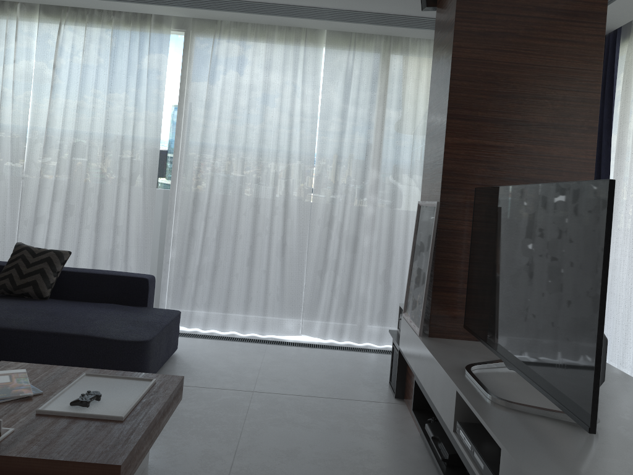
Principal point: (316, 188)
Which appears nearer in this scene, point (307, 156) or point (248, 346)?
point (248, 346)

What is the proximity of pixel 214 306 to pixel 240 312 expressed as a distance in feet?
0.73

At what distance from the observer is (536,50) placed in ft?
9.35

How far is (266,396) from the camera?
3169 millimetres

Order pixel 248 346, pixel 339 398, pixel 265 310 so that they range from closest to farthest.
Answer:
1. pixel 339 398
2. pixel 248 346
3. pixel 265 310

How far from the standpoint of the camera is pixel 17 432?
1.74 m

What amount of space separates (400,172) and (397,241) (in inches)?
22.5

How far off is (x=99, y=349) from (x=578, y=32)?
3.10 m

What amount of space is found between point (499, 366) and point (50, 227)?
371cm

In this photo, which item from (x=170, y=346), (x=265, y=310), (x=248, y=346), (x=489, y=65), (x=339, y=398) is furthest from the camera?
(x=265, y=310)

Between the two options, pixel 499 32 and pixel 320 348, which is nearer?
pixel 499 32

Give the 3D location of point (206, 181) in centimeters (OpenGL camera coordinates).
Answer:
(-92, 6, -453)

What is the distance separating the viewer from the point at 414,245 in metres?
3.29

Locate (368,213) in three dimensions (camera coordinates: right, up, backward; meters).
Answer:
(0.43, -0.21, -4.53)

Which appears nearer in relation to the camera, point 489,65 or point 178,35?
point 489,65

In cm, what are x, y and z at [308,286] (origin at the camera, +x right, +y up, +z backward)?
(-6, -80, -450)

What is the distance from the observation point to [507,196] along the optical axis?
228 cm

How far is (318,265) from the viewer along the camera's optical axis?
4.51 meters

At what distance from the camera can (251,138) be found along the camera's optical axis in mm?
4539

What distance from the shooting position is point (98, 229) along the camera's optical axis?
4495 millimetres

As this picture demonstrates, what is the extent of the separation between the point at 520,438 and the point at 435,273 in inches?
48.5

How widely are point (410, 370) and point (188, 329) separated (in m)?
2.06

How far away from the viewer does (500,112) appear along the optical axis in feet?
9.33
